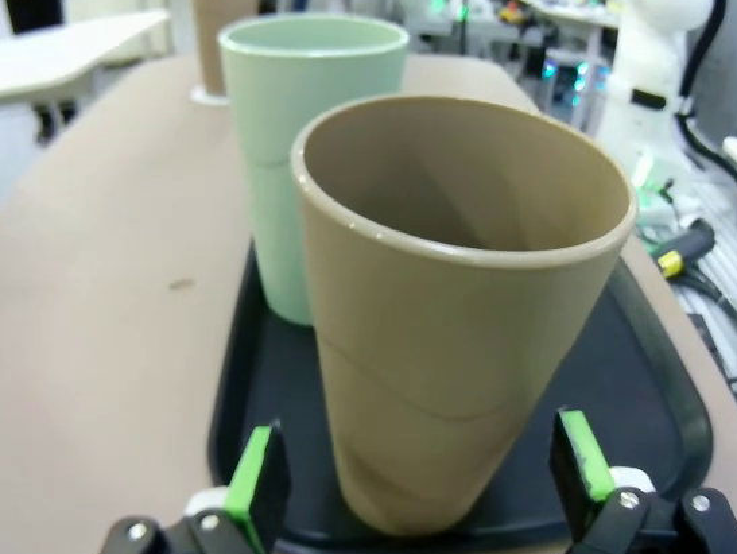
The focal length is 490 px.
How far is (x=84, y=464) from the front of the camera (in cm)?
20.3

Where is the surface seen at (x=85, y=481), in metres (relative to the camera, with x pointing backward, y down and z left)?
(-0.196, 0.099, 0.137)

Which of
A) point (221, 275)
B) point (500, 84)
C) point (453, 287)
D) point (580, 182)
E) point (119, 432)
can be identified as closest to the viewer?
point (453, 287)

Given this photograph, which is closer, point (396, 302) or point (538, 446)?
point (396, 302)

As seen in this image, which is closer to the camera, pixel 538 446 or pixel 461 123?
pixel 461 123

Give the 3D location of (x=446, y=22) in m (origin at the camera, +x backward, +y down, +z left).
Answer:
(-1.830, -1.051, -0.319)

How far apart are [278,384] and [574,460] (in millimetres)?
177

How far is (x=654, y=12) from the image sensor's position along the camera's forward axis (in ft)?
1.658

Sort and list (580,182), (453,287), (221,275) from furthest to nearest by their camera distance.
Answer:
(221,275) > (580,182) > (453,287)

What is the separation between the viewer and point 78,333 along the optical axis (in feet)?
0.878

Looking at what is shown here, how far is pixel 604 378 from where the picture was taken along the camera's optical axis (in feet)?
0.845

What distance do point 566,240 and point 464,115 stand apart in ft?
0.162

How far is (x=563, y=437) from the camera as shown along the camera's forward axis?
11.6cm

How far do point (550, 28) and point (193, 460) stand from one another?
7.378 feet

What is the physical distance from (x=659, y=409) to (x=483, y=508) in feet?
0.409

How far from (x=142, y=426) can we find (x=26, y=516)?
0.266ft

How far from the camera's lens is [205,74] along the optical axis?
0.544 metres

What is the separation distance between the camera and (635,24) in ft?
1.833

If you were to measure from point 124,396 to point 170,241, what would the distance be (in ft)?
0.456

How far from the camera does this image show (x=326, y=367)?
0.138 m

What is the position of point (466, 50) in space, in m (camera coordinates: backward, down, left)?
(-1.876, -0.942, -0.407)

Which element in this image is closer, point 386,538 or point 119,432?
point 386,538

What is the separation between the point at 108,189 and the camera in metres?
0.399
